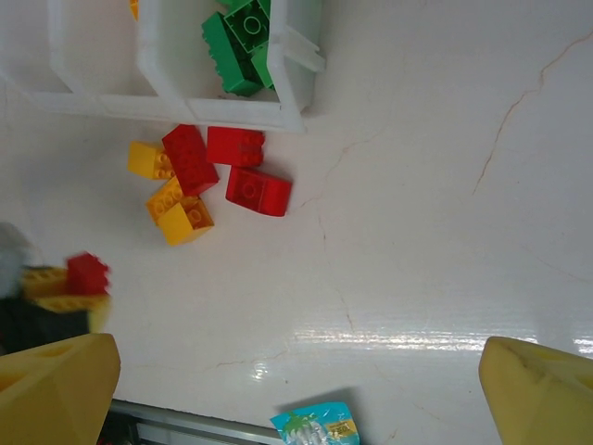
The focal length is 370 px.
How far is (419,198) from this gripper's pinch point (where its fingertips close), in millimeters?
211

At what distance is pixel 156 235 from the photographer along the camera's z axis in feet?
1.367

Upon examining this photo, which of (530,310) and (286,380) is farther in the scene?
(286,380)

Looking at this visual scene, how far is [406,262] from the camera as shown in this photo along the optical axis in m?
0.288

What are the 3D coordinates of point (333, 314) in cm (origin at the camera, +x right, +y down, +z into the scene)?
(3.4, 8.2, 32.4)

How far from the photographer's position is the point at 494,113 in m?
0.246

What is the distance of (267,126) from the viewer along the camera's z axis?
0.957 ft

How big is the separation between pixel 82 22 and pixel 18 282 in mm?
240

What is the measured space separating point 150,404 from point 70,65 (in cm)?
40.3

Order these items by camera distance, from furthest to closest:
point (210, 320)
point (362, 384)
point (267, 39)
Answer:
point (210, 320) > point (362, 384) > point (267, 39)

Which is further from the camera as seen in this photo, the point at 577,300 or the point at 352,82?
the point at 352,82

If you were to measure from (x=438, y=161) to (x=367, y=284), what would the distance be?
0.113 m

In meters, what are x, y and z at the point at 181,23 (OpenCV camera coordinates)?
(-0.090, -0.158, 0.287)

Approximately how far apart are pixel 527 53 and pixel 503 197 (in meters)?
0.094

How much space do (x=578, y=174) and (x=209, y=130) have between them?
0.910 ft

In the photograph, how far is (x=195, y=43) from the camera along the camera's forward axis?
305 millimetres

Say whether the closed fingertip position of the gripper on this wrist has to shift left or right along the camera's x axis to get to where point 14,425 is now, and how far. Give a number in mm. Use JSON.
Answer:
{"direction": "left", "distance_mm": 50}

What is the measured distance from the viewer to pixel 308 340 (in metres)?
0.340

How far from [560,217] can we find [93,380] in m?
0.272

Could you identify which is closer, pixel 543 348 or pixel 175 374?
pixel 543 348

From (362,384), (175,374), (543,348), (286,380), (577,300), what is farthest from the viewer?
(175,374)

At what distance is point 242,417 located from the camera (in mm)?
393

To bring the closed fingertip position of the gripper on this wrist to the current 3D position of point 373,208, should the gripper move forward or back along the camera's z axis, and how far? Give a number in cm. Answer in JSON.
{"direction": "forward", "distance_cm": 20.0}

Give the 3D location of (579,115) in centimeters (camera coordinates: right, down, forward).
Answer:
(17.8, -6.7, 22.5)

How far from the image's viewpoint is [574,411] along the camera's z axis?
64 mm

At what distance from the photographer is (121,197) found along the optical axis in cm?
43.6

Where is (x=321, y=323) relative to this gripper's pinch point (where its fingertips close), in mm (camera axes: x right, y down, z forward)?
(23, 58, 237)
